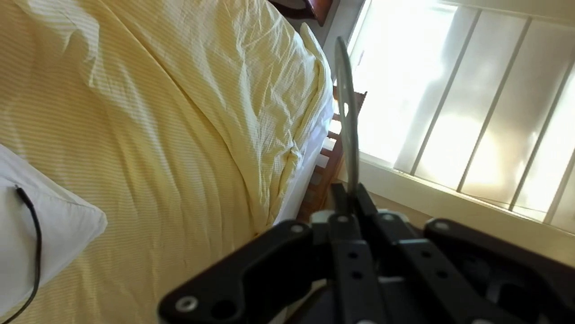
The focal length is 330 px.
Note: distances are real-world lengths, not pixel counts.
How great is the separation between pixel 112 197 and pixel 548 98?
1951 mm

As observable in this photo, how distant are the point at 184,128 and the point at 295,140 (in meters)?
0.682

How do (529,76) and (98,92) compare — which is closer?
(98,92)

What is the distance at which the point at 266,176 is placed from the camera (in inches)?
50.12

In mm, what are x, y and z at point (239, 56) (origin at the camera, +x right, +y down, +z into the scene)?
(-134, -286, 871)

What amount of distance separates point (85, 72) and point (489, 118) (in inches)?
73.01

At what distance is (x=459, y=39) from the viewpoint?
1.830 m

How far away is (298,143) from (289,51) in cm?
45.4

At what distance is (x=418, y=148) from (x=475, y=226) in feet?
1.672

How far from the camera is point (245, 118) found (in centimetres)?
98.4

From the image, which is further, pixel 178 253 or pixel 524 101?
pixel 524 101

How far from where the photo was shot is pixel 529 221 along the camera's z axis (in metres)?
1.672

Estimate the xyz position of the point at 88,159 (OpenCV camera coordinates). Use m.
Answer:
(-0.384, -0.009, 0.630)

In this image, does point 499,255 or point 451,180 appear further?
point 451,180

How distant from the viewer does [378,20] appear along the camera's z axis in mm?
2019

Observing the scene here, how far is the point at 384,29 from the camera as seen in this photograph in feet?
6.568

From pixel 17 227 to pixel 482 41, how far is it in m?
2.079

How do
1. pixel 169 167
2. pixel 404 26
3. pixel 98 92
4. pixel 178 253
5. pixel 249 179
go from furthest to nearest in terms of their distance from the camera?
pixel 404 26 > pixel 249 179 > pixel 178 253 > pixel 169 167 > pixel 98 92

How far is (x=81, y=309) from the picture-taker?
76.0 centimetres

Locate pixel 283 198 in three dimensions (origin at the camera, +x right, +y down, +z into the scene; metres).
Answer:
(-0.028, 0.147, 1.438)

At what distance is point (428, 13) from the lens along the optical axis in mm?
1903

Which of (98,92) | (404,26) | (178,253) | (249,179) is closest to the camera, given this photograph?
(98,92)

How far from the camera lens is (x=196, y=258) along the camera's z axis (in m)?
1.109
